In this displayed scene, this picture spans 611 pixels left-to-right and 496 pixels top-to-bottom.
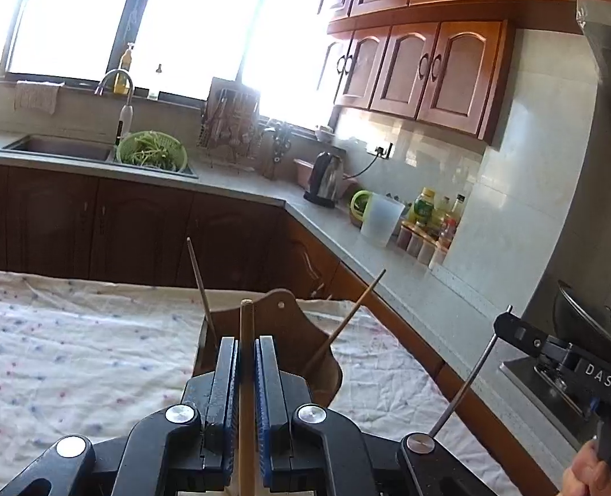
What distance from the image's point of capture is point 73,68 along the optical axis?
1390 millimetres

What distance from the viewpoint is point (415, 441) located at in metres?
0.07

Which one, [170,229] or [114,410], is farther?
[170,229]

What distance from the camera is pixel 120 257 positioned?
1.21 m

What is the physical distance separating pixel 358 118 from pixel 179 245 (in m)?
1.30

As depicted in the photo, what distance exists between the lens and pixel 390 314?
839 mm

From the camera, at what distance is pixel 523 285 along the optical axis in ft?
2.75

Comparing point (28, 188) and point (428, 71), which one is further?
point (428, 71)

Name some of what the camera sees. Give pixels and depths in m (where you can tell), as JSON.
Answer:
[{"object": "sink", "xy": [59, 148]}, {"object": "plastic jug", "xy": [382, 220], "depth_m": 1.212}, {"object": "green colander", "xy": [151, 153], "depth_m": 1.343}, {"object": "cloth-covered table", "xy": [59, 357], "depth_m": 0.364}, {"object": "wok", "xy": [587, 322]}, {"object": "grey counter", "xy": [403, 271], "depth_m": 1.042}]

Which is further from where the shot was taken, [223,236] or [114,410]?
[223,236]

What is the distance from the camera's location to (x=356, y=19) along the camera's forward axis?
139.6 cm

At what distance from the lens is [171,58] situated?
1598 mm

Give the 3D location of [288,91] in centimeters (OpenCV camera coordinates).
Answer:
(-7.7, -92.9, 196.9)

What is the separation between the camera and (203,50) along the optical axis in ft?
5.45

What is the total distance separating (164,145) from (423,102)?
3.496 ft

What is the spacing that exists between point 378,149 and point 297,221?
0.78 meters

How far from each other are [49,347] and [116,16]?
1.82 m

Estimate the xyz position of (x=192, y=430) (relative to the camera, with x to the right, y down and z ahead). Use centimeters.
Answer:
(-2.4, 4.2, 7.0)
